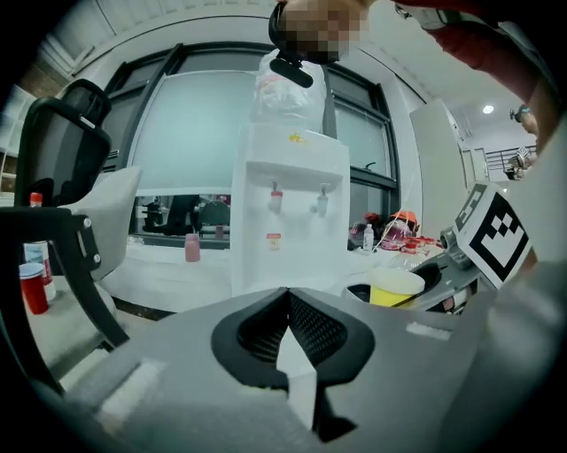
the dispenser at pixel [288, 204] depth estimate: 319 mm
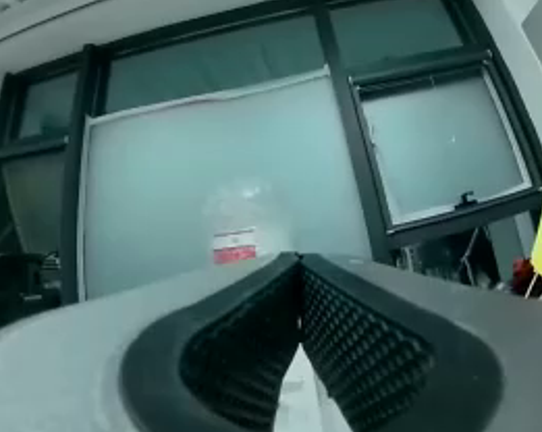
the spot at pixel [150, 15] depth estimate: 1621 mm
